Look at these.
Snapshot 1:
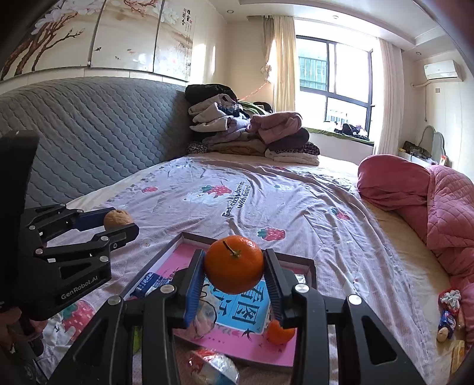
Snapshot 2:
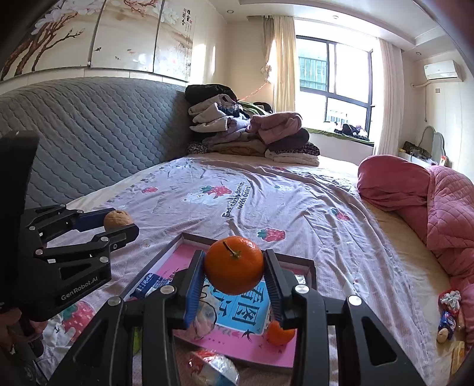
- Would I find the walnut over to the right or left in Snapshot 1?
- Left.
